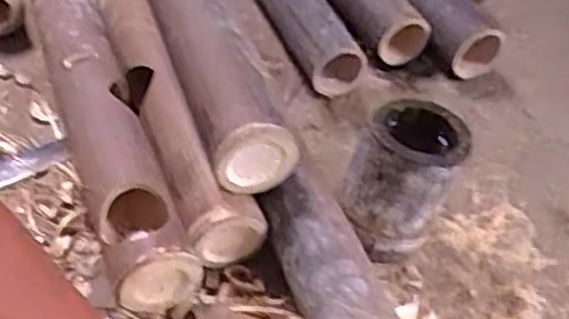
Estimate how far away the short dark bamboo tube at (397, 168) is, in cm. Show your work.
Endpoints: (447, 108), (372, 258)
Actual size ≈ 16.4 cm
Size in pixels = √((447 - 372)² + (258 - 108)²) = 168 px
Focal length ≈ 760 px
Distance = focal length · actual size / size in pixels = 760 · 16.4 / 168 = 74.2 cm
